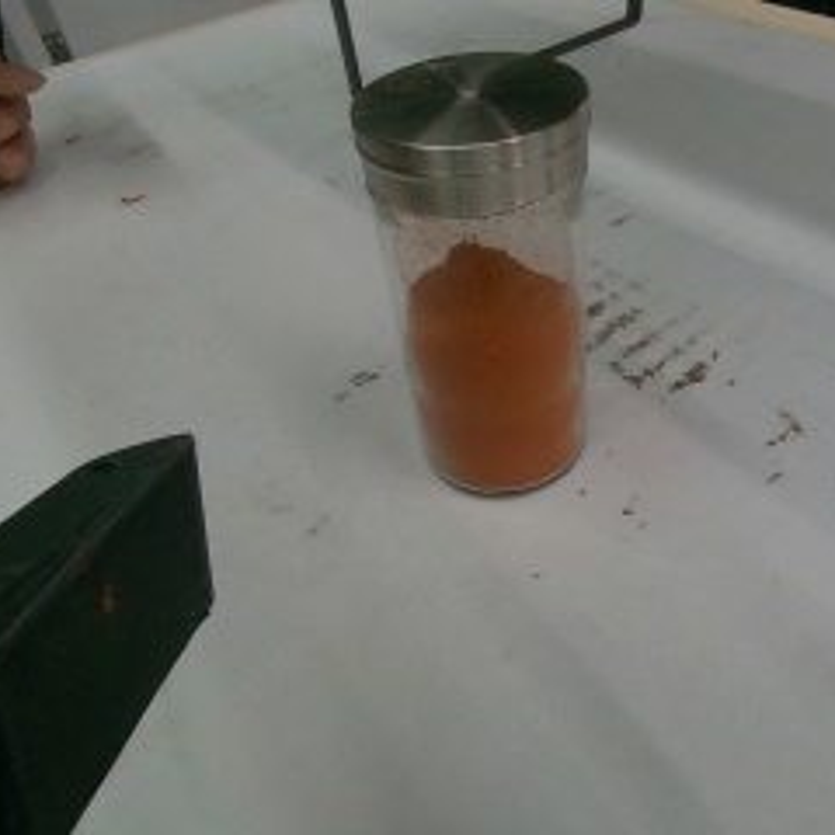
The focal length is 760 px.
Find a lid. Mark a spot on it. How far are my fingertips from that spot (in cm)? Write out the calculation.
Where the fingertips would meet: at (556, 460), depth ~ 11.2 cm
Lid: at (474, 120), depth ~ 14.4 cm
Forward = object depth - fingertip depth = 14.4 - 11.2 = 3.2 cm
Right of the fingertips ~ -1.3 cm
Down from the fingertips ~ -6.3 cm
Distance = sqrt(forward**2 + right**2 + down**2) = sqrt(3.2**2 + (-1.3)**2 + (-6.3)**2) = 7.2 cm
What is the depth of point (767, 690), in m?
0.16
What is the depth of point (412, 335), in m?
0.17
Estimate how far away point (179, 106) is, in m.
0.43
